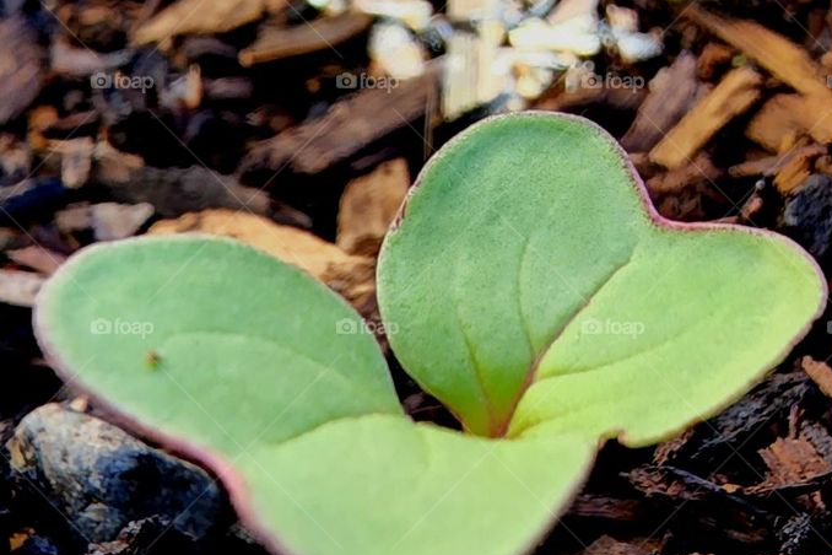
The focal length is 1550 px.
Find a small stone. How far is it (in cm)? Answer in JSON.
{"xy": [111, 477], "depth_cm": 9.1}
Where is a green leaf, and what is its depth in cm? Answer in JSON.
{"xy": [301, 415], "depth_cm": 5.8}
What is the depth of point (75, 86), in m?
0.118
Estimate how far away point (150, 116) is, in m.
0.116
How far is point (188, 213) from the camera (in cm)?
10.8
